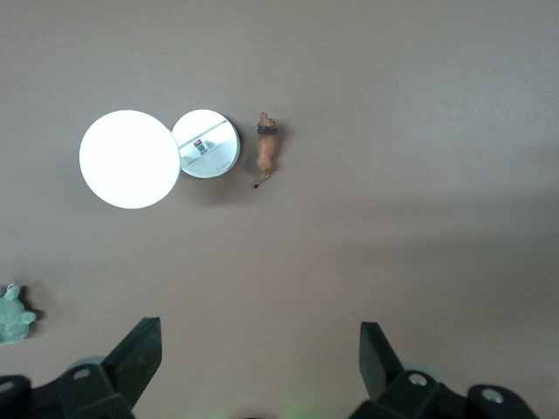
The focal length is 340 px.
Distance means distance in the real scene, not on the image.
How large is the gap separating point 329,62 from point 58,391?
1.998 ft

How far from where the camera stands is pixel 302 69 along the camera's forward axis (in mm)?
598

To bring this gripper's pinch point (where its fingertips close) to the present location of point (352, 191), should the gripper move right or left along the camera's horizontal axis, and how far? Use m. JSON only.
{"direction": "right", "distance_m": 0.140}

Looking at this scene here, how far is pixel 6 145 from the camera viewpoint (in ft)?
2.05

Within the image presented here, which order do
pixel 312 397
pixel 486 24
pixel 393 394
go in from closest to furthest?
pixel 393 394, pixel 486 24, pixel 312 397

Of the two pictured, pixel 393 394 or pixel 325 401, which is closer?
pixel 393 394

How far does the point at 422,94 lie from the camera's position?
60.1 cm

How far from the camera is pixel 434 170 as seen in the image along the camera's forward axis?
2.037 feet

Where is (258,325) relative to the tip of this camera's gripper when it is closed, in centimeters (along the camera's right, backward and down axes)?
(-3.8, -50.6, 16.0)

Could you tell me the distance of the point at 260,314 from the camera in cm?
66.7

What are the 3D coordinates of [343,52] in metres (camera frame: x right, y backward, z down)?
(0.108, -0.593, -0.283)

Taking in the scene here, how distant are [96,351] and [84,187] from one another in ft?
1.10

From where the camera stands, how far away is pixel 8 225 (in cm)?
64.7

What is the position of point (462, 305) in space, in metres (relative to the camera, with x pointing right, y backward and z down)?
(0.353, -0.659, 0.182)

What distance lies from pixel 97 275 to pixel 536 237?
849mm

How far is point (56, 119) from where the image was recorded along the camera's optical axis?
61.6cm

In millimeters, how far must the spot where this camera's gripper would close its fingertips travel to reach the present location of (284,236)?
480

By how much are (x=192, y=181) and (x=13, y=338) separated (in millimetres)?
463

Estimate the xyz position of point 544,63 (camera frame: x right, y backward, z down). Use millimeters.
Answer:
(461, -590, -264)

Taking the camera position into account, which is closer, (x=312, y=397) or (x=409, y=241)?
(x=409, y=241)

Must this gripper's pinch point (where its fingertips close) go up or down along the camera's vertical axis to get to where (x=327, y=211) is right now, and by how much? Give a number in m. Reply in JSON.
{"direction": "up", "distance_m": 0.065}

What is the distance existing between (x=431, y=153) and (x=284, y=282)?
0.37 m

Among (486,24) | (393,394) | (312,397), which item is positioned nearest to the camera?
(393,394)

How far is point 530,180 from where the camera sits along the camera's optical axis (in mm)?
621

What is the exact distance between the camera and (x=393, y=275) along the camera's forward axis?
651mm

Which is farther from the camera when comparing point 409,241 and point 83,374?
point 409,241

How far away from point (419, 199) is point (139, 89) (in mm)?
551
